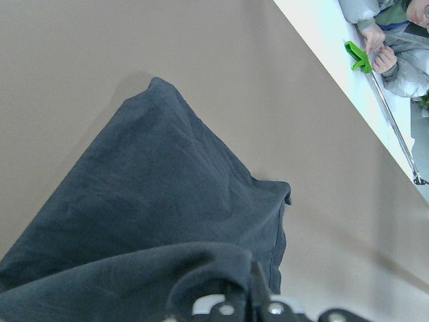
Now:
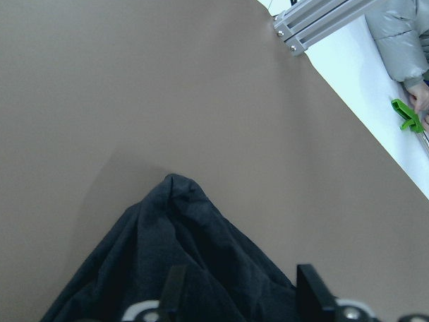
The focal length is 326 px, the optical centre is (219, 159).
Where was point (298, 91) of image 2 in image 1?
[259, 20]
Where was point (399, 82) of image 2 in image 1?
[353, 24]
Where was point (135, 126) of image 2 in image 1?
[124, 36]
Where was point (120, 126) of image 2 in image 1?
[112, 35]
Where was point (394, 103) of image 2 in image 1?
[346, 45]
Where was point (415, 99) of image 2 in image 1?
[366, 40]
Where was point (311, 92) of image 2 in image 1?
[270, 23]
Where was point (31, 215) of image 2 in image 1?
[52, 97]
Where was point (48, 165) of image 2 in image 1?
[60, 61]
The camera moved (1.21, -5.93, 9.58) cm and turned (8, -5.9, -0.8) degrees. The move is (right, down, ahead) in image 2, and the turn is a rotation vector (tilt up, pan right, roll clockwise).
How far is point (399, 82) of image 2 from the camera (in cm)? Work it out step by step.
In image 1: (353, 24)
Lens distortion: small
Corrected for the turn = (353, 24) rotated by (-8, 5.9, 0.8) degrees = (388, 72)
Shift in x = 388 − 399 = -11 px
Pixels from centre = 388 − 219 = 169 px
Depth = (focal length × move right − pixels from centre × move ahead) / shift = (326 × 1.21 − 169 × 9.58) / (-11) = (394.46 − 1619.02) / (-11) = -1224.56 / (-11) = 111.3 cm
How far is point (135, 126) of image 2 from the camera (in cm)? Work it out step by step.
In image 1: (124, 36)
Lens distortion: small
Corrected for the turn = (124, 36) rotated by (-8, 5.9, 0.8) degrees = (164, 87)
Shift in y = 87 − 126 = -39 px
Pixels from centre = 87 − 159 = -72 px
Depth = (focal length × move down − pixels from centre × move ahead) / shift = (326 × (-5.93) − (-72) × 9.58) / (-39) = (-1933.18 − (-689.76)) / (-39) = -1243.42 / (-39) = 31.9 cm
